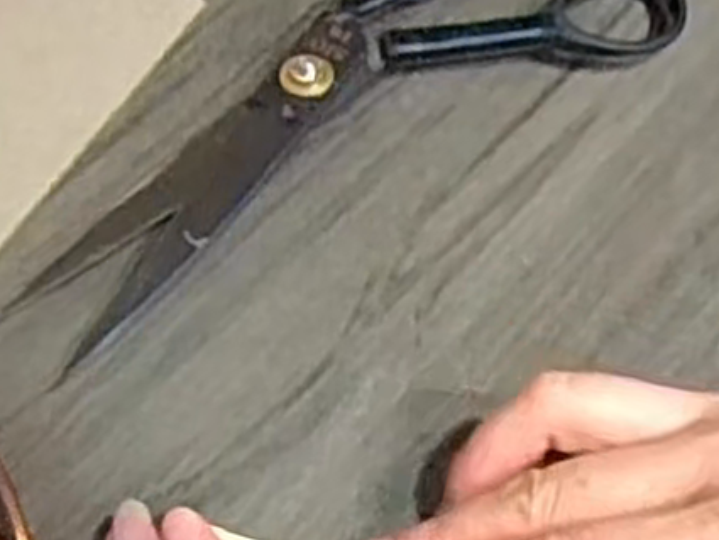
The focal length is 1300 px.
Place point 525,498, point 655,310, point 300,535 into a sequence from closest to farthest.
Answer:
point 525,498
point 300,535
point 655,310

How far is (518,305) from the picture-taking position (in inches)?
14.68

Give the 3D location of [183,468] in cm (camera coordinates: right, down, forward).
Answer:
(-4.6, 5.2, 34.2)

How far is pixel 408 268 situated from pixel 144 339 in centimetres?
7.8

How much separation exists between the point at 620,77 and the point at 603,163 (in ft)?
0.10

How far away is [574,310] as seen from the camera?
0.37m

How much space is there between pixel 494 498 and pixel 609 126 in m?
0.15

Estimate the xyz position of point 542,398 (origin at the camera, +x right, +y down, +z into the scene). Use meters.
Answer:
(0.043, 0.030, 0.315)

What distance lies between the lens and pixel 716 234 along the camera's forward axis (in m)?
0.39

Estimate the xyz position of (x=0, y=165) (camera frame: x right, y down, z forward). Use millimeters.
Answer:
(-108, -32, 384)

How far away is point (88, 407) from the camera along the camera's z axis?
347 mm

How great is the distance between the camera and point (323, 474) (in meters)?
0.34

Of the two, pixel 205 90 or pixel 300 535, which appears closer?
pixel 300 535

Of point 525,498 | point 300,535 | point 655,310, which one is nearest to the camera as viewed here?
point 525,498

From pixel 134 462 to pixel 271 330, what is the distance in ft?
0.17

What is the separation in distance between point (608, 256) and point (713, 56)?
86 millimetres

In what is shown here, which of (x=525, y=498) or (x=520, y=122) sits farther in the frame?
(x=520, y=122)

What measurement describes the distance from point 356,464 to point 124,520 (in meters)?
0.07

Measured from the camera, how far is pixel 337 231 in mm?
381

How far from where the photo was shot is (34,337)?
1.166 feet

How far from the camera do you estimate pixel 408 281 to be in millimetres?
374

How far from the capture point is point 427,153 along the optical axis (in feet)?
1.31
